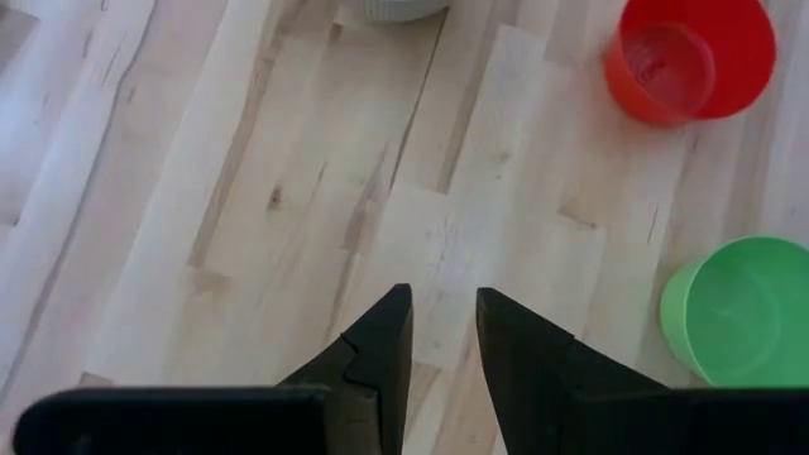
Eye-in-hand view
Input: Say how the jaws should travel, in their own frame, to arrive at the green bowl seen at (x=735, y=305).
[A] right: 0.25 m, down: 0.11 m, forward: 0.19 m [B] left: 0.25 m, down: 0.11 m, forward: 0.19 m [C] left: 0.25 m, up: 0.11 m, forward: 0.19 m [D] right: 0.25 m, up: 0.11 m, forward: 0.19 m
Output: [A] right: 0.25 m, down: 0.11 m, forward: 0.19 m
